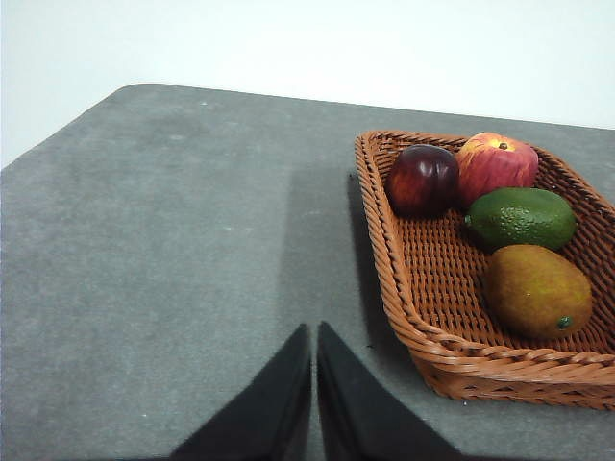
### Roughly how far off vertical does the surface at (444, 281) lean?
89°.

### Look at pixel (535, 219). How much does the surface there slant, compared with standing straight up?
43°.

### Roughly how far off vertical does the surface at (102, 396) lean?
90°.

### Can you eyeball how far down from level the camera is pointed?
33°.

